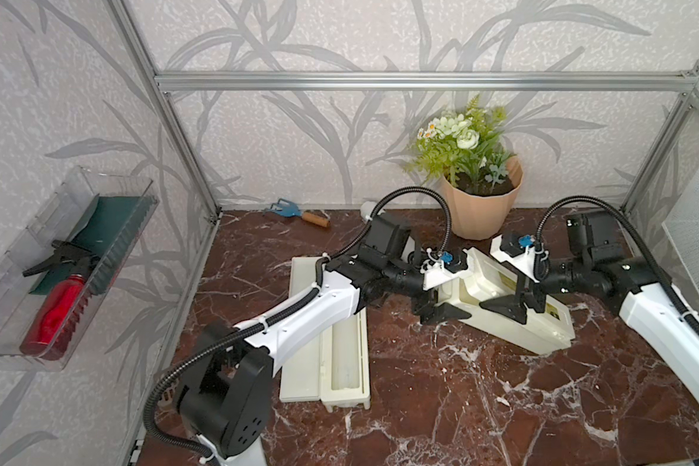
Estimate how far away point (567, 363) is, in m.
0.941
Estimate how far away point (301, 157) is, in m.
1.143
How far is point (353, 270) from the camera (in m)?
0.651
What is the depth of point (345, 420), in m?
0.862
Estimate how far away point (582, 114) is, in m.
1.054
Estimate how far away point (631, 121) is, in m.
1.068
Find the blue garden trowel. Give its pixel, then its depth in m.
(281, 207), 1.244 m
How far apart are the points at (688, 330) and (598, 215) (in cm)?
19.7
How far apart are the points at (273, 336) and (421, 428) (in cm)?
47.2
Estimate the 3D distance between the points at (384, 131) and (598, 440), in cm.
82.0
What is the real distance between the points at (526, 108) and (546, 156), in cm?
16.7
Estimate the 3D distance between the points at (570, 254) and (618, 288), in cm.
11.3
